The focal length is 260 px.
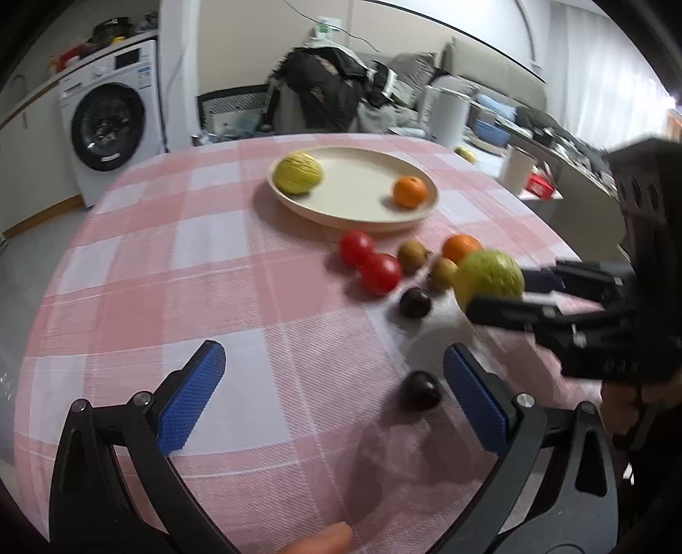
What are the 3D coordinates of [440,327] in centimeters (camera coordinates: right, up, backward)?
(9.3, -5.2, -21.2)

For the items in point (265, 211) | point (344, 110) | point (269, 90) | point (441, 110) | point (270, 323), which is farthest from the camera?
point (269, 90)

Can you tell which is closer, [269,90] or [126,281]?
[126,281]

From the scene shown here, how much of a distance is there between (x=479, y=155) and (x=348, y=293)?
116.1 centimetres

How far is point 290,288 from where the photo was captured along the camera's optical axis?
0.232m

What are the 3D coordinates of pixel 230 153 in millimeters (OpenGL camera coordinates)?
(-209, 233, -469)

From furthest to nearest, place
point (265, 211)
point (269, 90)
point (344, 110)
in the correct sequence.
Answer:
point (269, 90) > point (344, 110) > point (265, 211)

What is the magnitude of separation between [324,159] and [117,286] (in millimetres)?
363

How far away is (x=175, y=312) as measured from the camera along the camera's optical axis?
0.652 feet

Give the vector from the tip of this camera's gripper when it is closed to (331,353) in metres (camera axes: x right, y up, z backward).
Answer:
(-0.001, -0.029, -0.059)

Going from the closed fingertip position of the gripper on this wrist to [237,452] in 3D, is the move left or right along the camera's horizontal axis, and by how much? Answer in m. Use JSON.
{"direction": "left", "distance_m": 0.061}

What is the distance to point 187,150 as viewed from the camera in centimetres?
49.4

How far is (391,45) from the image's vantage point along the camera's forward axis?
1.591 metres

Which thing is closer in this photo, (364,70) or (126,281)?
(126,281)

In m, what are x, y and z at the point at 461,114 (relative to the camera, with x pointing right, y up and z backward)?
(0.533, 0.638, -0.860)

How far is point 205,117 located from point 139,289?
2.064 metres

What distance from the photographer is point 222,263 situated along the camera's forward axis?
24.8cm

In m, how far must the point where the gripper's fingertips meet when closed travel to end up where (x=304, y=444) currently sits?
0.079

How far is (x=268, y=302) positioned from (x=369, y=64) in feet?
5.882

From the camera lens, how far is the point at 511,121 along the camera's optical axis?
5.883ft

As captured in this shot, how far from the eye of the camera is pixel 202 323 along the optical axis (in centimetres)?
19.5

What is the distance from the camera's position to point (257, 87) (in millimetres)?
1655

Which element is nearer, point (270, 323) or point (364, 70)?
point (270, 323)

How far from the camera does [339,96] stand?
1132mm

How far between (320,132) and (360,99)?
0.303 m

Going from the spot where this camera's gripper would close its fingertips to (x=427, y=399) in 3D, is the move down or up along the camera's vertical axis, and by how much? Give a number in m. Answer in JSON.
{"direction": "down", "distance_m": 0.048}

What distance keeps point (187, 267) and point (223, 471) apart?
0.193 metres
